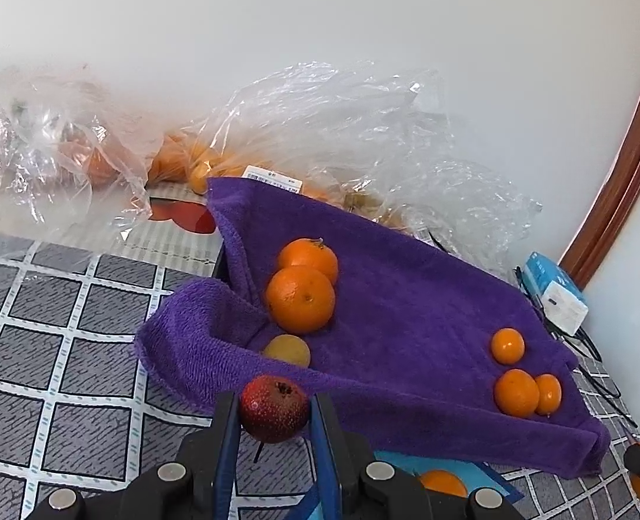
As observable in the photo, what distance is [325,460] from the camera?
0.084 m

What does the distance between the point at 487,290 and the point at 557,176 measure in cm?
34.5

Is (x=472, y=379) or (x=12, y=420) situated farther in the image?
(x=472, y=379)

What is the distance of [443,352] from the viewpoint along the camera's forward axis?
262mm

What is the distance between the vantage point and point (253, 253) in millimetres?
260

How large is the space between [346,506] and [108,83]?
0.447 m

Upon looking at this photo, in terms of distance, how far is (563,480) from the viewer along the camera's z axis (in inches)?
7.94

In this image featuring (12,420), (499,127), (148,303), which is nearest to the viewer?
(12,420)

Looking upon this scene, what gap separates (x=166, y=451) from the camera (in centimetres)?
12.6

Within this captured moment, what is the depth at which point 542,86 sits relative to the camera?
1.443 feet

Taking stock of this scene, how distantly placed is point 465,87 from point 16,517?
0.574 metres

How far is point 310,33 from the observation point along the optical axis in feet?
1.186

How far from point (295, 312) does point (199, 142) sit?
22.1 cm

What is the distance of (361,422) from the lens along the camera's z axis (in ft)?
0.519

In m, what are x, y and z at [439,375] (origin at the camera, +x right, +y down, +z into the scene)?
(0.087, 0.078, 0.239)

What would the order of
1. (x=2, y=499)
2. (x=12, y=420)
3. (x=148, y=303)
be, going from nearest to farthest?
1. (x=2, y=499)
2. (x=12, y=420)
3. (x=148, y=303)

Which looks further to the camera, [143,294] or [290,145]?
[290,145]

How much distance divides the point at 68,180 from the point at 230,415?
21.2 cm

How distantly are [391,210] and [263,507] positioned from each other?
315 mm

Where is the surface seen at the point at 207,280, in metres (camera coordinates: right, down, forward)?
(-0.055, 0.009, 0.171)

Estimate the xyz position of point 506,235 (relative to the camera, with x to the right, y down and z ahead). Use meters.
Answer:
(0.258, -0.042, 0.455)

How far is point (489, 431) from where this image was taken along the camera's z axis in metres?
0.176

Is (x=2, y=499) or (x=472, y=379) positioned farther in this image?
(x=472, y=379)
